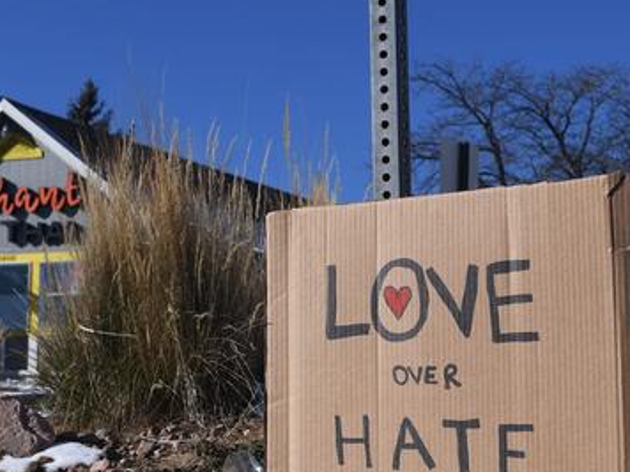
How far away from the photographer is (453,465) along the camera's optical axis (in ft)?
9.73

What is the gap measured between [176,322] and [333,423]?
353 centimetres

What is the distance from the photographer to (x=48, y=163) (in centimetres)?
2039

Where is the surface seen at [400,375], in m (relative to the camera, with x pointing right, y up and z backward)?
(0.25, -0.41, -3.10)

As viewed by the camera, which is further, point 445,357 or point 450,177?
point 450,177

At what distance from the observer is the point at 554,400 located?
2.81m

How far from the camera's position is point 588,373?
2750mm

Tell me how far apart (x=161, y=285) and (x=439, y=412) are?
12.8 ft

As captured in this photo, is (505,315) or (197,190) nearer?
(505,315)

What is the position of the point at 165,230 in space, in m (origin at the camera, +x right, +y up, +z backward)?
(-0.95, 0.03, -6.79)

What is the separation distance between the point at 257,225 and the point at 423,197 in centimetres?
440

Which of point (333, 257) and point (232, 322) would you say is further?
point (232, 322)

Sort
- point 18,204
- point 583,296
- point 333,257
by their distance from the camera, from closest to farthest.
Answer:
point 583,296, point 333,257, point 18,204

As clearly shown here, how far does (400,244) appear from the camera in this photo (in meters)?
3.17

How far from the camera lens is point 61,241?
777 inches

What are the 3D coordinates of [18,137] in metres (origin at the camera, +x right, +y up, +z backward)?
(-5.73, 1.91, -20.76)

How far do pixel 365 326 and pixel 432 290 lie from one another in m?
0.25

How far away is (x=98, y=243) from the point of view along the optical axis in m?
6.90

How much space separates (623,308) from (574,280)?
16cm

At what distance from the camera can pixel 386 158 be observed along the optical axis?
3.33 meters

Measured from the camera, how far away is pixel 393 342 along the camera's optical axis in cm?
313

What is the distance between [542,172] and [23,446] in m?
26.1

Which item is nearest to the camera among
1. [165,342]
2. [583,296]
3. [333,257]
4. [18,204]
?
[583,296]
